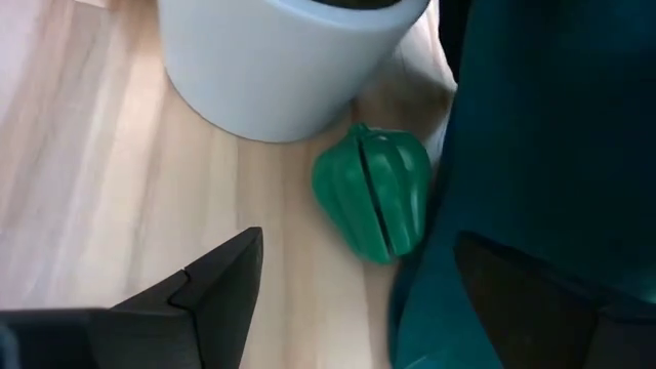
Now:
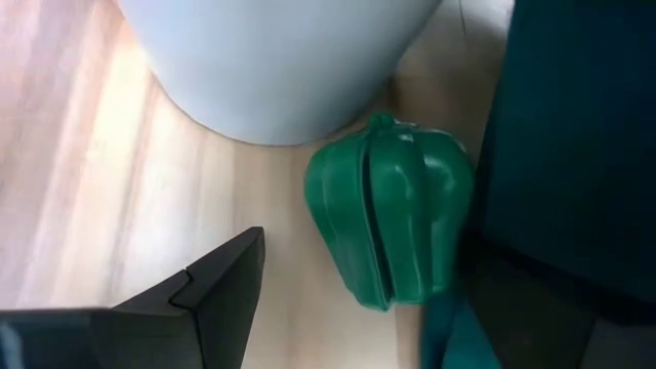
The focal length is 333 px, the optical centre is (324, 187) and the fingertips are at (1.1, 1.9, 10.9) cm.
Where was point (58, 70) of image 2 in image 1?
[87, 69]
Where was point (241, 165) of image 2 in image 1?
[242, 159]
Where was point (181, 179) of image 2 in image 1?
[193, 171]
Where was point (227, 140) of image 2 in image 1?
[230, 136]
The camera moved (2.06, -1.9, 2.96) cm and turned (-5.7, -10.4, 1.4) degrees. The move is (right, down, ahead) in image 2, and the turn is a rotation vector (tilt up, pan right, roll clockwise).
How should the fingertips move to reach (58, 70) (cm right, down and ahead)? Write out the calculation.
Match in image 1: (87, 69)
Lens distortion: small
Corrected for the turn = (87, 69) rotated by (5.7, 10.4, -1.4) degrees = (159, 50)
Shift in x = 159 - 58 = 101 px
Pixels from centre = 159 - 324 = -165 px
Depth = (focal length * move right - pixels from centre * move ahead) / shift = (333 * 2.06 - (-165) * 2.96) / 101 = (685.98 - (-488.4)) / 101 = 1174.38 / 101 = 11.6 cm
Right of the camera: about -9.4 cm
Down from the camera: about -4.2 cm
From the fingertips = (right, down, depth) - fingertips = (-9.4, -4.2, 11.6) - (1.1, 1.9, 10.9) = (-10.5, -6.1, 0.7) cm
Between the fingers? no
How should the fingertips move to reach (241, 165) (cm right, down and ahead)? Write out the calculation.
Match in image 1: (242, 159)
Lens distortion: small
Corrected for the turn = (242, 159) rotated by (5.7, 10.4, -1.4) degrees = (302, 128)
Shift in x = 302 - 241 = 61 px
Pixels from centre = 302 - 324 = -22 px
Depth = (focal length * move right - pixels from centre * move ahead) / shift = (333 * 2.06 - (-22) * 2.96) / 61 = (685.98 - (-65.12)) / 61 = 751.1 / 61 = 12.3 cm
Right of the camera = (x - centre x) * depth / focal length = (241 - 324) * 12.3 / 333 = -3.1 cm
Down from the camera = (y - centre y) * depth / focal length = (165 - 187) * 12.3 / 333 = -0.8 cm
From the fingertips = (right, down, depth) - fingertips = (-3.1, -0.8, 12.3) - (1.1, 1.9, 10.9) = (-4.2, -2.7, 1.4) cm
Between the fingers? no
